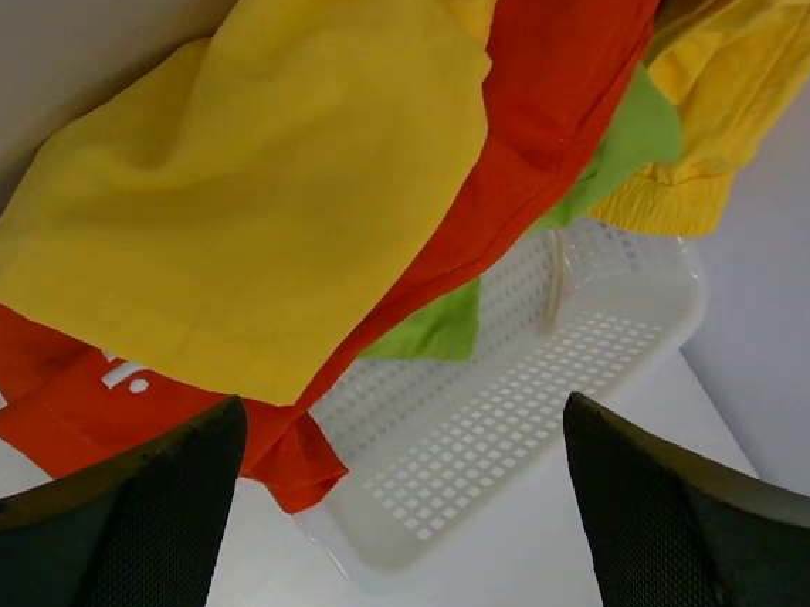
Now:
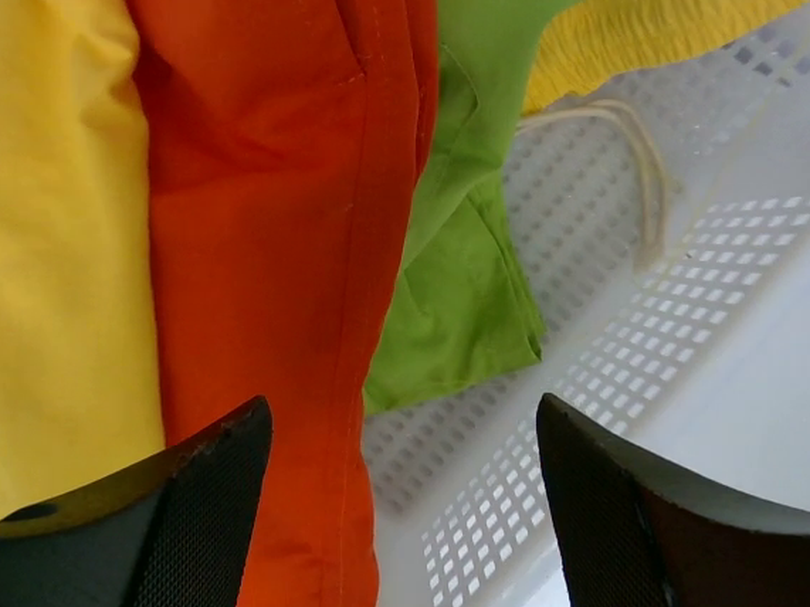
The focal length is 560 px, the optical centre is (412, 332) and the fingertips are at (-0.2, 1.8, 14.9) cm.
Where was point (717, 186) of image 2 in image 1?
[586, 300]
